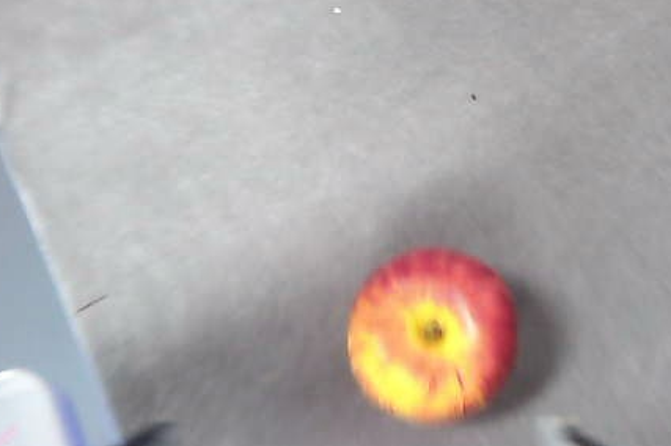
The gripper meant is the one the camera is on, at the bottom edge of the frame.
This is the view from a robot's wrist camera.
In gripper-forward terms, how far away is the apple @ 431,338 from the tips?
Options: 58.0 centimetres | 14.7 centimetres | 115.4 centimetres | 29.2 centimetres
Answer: 14.7 centimetres
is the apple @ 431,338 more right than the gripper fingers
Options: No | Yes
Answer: Yes
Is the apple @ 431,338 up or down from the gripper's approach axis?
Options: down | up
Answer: down
